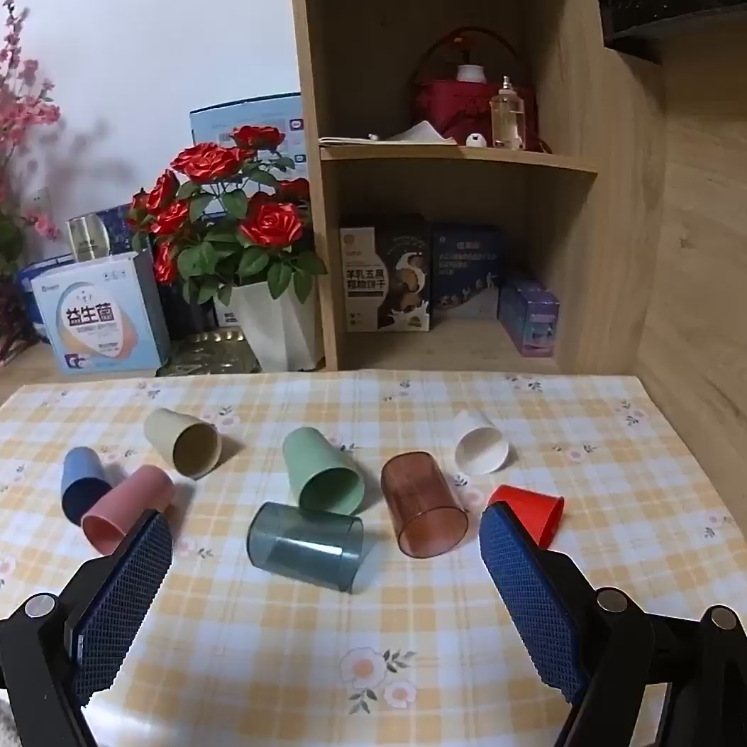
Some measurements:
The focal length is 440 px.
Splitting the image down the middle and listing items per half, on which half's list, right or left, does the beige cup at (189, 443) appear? left
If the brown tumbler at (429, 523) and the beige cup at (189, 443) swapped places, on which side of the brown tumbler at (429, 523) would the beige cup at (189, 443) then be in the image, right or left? right
